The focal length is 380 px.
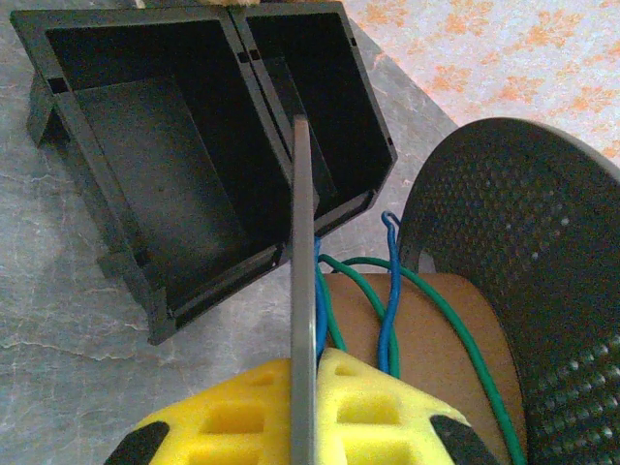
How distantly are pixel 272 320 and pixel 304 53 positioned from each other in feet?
0.80

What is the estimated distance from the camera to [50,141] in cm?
23.4

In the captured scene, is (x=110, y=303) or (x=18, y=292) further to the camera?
(x=110, y=303)

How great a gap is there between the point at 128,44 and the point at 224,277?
15.4 cm

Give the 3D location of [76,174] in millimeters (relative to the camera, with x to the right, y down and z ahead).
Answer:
(-146, -37, 241)

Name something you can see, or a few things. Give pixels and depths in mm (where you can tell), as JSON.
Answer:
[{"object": "green cable", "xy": [363, 262]}, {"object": "black plastic bin", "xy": [145, 174], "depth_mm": 272}]

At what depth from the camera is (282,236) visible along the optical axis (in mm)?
287

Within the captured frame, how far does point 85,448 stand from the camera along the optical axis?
23.1 centimetres

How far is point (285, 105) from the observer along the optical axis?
0.37 metres

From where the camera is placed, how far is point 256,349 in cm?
31.5

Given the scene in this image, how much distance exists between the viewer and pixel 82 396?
233mm

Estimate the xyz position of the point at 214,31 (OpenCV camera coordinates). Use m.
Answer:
(-0.058, -0.130, 0.243)

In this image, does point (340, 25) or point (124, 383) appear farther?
point (340, 25)

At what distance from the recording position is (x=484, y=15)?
1.398 feet

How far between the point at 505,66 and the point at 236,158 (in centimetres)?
40.0

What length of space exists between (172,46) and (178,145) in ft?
0.23

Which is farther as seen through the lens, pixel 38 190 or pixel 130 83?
pixel 130 83

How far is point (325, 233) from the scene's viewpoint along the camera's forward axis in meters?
0.34
